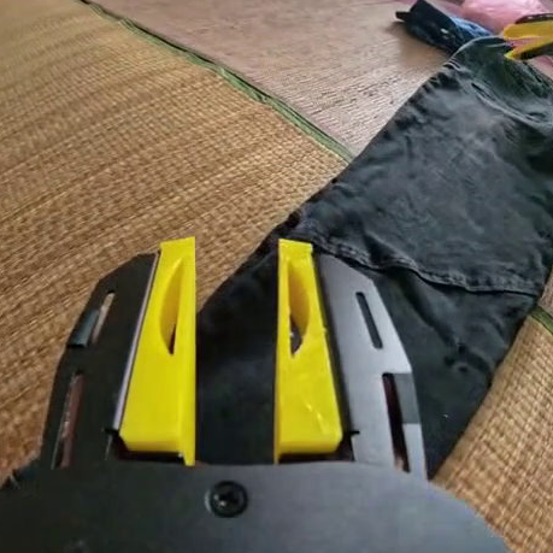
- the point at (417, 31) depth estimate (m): 0.732
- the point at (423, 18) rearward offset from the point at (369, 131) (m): 0.275
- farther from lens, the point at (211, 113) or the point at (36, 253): point at (211, 113)
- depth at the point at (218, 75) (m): 0.478
